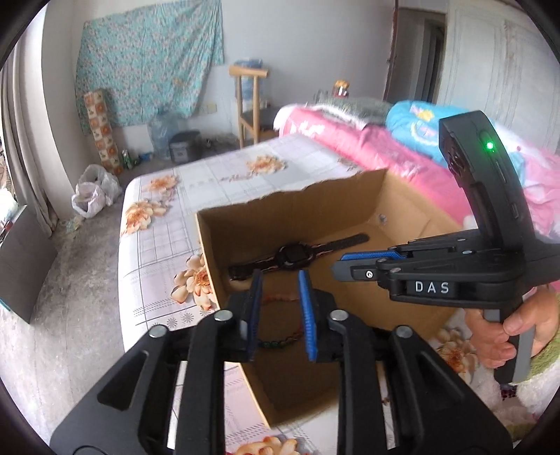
The distance from the camera to the spot at pixel [215, 197] is 43.1 cm.
From the camera, the spot at pixel [102, 192] is more distant than the spot at pixel [264, 306] by 80.5 cm.
The spot at pixel [446, 328] appears at a camera distance of 21.8 cm.
When the spot at pixel [354, 53] and the spot at pixel [419, 152] are compared by distance to the camera, the closer is the spot at pixel [419, 152].
In camera coordinates, the spot at pixel [229, 328] has a depth of 7.4 cm.
